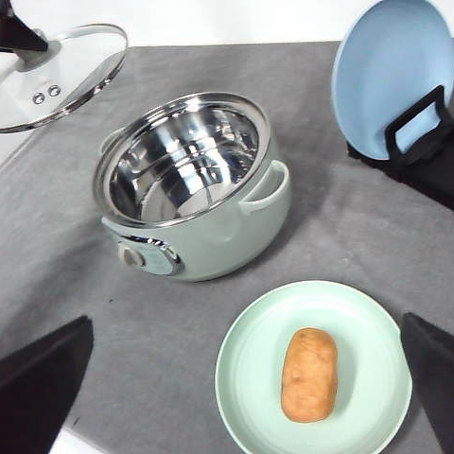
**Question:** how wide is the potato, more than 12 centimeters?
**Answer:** no

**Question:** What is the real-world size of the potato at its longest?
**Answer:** 8.8 centimeters

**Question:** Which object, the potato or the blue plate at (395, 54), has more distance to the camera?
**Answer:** the blue plate

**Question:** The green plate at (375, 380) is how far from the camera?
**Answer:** 43.0 centimeters

